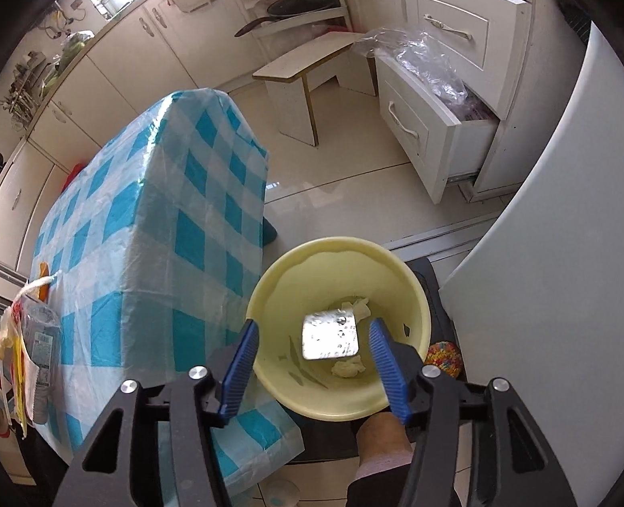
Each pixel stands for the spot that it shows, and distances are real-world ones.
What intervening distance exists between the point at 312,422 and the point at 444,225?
1.756 feet

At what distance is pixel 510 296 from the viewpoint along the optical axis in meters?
0.187

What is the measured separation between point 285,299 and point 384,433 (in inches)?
9.79

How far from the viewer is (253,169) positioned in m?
0.502

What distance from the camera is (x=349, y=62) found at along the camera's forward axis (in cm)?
63.6

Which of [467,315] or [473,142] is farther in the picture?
[473,142]

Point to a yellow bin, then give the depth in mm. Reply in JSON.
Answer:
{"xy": [275, 308], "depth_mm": 344}

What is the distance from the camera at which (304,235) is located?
0.611 m

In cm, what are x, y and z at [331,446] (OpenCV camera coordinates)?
(4.1, 40.5, 40.1)

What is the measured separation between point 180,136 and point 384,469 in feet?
1.560

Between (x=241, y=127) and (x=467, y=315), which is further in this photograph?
(x=241, y=127)

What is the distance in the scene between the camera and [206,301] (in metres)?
0.256

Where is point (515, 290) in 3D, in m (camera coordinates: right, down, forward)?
(0.197, 0.033, 0.176)

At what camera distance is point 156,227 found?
19.4cm

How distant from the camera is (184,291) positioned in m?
0.218

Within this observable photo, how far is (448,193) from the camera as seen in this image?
557 mm

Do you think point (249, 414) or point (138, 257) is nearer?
point (138, 257)

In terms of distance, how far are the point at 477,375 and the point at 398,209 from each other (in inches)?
16.43
